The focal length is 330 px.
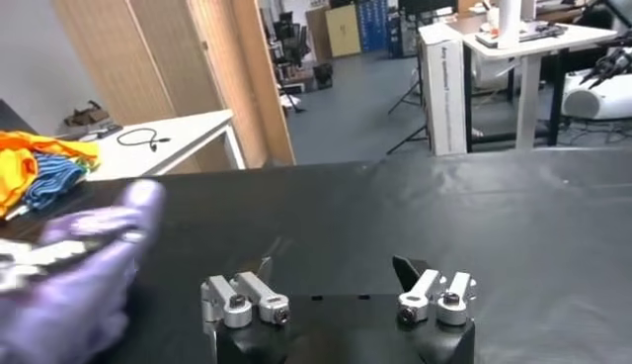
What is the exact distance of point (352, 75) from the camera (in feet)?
17.925

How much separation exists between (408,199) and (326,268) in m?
0.167

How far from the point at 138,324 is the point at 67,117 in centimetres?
393.3

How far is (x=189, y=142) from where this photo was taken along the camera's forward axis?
3.571 feet

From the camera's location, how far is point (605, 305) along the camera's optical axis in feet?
0.884

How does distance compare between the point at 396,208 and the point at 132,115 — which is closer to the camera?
the point at 396,208

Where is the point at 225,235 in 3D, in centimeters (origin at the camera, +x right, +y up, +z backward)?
(-14.0, -7.4, -49.1)

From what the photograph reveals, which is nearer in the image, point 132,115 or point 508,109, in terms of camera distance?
point 132,115

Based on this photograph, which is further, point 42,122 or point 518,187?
point 42,122

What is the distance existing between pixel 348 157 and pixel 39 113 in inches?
122.10

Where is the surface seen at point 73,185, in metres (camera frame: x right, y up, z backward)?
(-0.650, 0.004, -0.854)

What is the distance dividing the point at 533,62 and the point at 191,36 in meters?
1.755

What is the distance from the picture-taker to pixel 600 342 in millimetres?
245

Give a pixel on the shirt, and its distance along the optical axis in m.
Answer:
(54, 181), 0.809 m

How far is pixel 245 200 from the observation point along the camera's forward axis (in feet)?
1.891

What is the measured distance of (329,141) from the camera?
3.083 m

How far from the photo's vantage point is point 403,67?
16.885 feet

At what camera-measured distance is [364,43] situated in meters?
6.740
